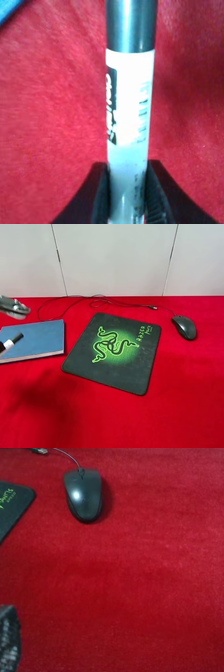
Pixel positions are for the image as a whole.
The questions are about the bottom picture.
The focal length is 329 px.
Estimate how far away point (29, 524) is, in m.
0.48
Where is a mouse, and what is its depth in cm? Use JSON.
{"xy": [84, 494], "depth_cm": 47.5}
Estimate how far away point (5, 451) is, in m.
0.59
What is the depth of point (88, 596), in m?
0.41
